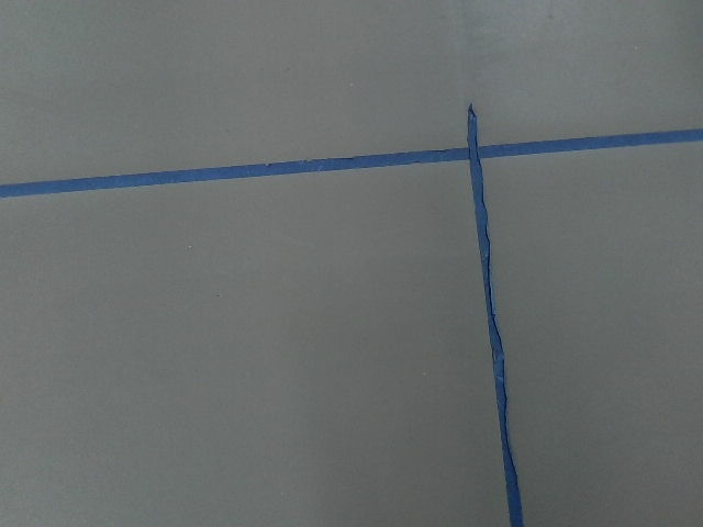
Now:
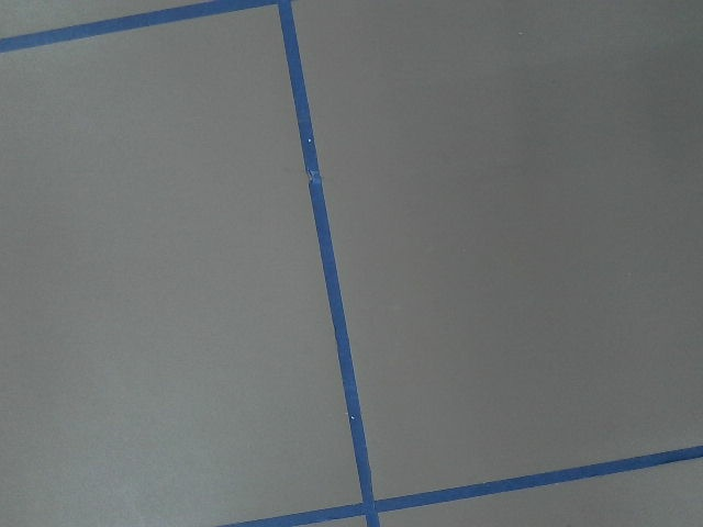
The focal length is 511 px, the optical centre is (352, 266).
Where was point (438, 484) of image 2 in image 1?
out of view
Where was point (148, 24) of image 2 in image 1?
out of view
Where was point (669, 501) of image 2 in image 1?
out of view
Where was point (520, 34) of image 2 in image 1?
[193, 246]
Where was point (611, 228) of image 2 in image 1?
[269, 442]
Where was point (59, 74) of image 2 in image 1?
out of view
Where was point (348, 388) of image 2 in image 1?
out of view
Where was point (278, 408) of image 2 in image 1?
out of view
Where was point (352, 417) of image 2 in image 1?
out of view
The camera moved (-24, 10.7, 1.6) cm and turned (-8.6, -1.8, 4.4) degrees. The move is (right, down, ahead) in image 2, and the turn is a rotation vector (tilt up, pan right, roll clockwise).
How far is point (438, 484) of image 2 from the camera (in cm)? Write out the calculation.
In image 1: out of view, so can't triangulate
Depth ≈ 40.3 cm
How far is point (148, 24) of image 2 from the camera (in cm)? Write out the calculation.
In image 1: out of view, so can't triangulate
Depth ≈ 38.1 cm
